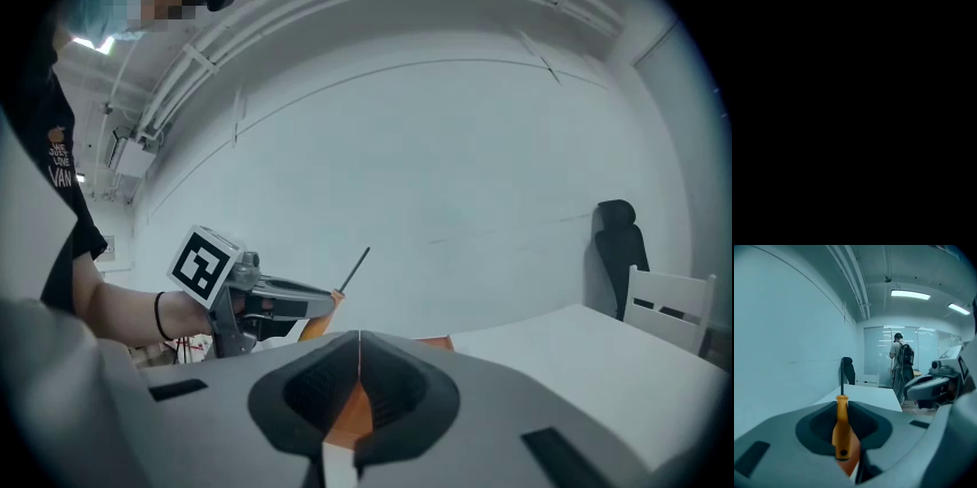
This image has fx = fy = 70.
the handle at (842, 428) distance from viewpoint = 0.08 m
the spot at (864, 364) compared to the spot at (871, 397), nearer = the spot at (871, 397)
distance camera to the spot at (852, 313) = 2.21 m
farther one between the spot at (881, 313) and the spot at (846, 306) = the spot at (881, 313)
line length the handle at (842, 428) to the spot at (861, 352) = 2.83 m
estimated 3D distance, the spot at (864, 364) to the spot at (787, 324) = 2.67 m
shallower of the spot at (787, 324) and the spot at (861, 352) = the spot at (787, 324)
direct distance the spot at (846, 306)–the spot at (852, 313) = 0.56 m
